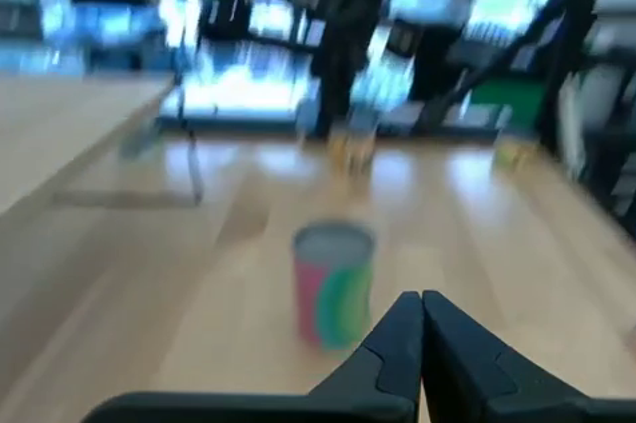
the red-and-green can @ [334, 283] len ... 0.104 meters
